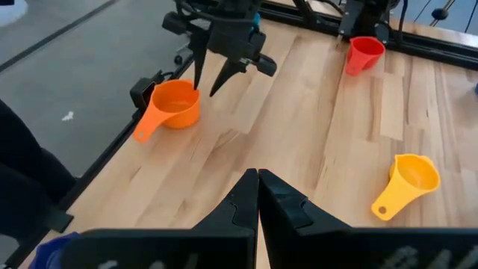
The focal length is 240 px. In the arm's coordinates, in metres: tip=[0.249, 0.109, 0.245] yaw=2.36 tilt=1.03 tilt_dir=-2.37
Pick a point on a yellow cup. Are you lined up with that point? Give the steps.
Yellow cup: at (414, 175)
Going straight down, the gripper lands: below the picture
Error right in the picture ≈ 0.290 m
Error up in the picture ≈ 0.143 m
Picture right, in the arm's axes = (cos(yaw), sin(yaw)) = (cos(2.36), sin(2.36)) = (-0.710, 0.704)
Picture up, in the arm's axes = (-sin(yaw), cos(yaw)) = (-0.704, -0.710)
Move = error right × picture right + error up × picture up = 0.290 × (-0.710, 0.704) + 0.143 × (-0.704, -0.710) = (-0.307, 0.103) m
Goal = tip + move = (0.249, 0.109) + (-0.307, 0.103) = (-0.058, 0.212) m
Distance to move = √((-0.307)² + 0.103²) = 0.324 m
Lined up (within 0.02 m)? 0.324 ≥ 0.02, so no
